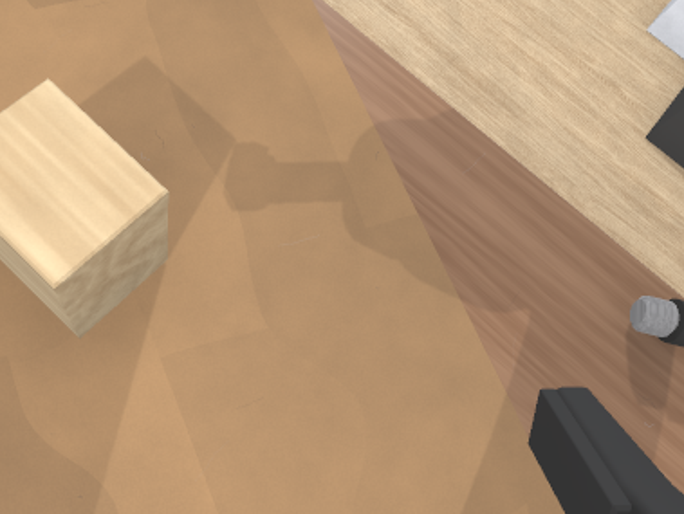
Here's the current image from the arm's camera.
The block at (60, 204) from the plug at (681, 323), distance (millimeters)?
233 millimeters
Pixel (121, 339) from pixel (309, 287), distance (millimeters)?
72 millimeters
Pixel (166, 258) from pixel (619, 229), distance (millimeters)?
1086 millimeters
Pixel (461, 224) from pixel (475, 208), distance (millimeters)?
11 millimeters
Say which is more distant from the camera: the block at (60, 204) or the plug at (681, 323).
the plug
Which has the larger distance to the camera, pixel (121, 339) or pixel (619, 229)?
pixel (619, 229)
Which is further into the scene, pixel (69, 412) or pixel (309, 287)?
pixel (309, 287)
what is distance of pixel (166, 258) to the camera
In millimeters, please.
247 millimeters
